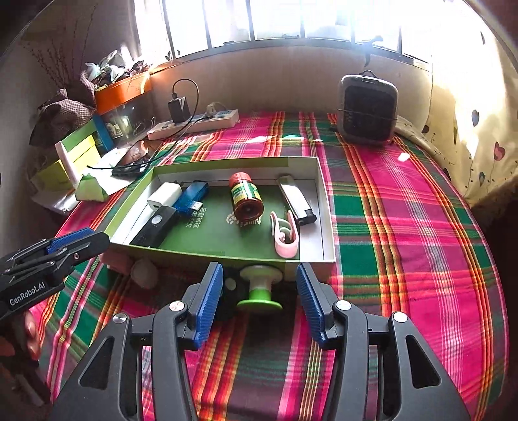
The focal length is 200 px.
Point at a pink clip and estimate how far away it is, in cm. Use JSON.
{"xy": [288, 233], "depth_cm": 18.6}
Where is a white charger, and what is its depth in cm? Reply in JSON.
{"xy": [168, 193], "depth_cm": 23.9}
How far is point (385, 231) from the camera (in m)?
0.186
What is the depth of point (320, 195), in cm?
21.6
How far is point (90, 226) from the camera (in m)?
0.251
